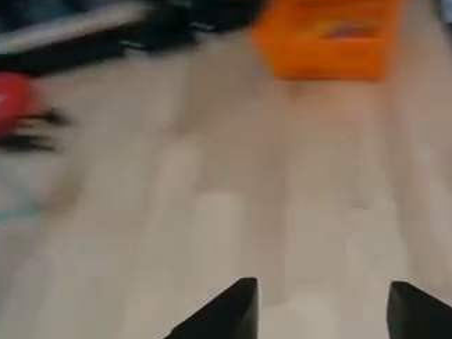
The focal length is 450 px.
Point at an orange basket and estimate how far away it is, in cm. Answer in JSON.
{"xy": [344, 49], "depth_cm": 47.1}
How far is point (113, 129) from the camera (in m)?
0.557
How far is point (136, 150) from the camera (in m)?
0.520
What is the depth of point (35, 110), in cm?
62.6
